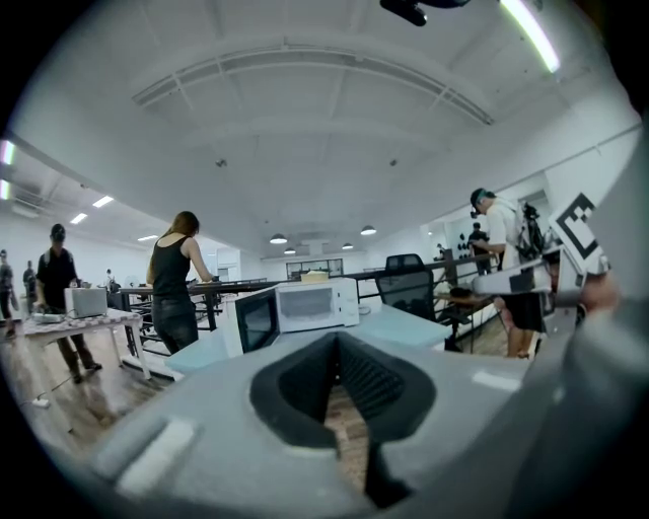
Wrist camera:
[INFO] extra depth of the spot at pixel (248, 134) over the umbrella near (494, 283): not found
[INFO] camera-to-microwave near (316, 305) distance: 0.87 metres
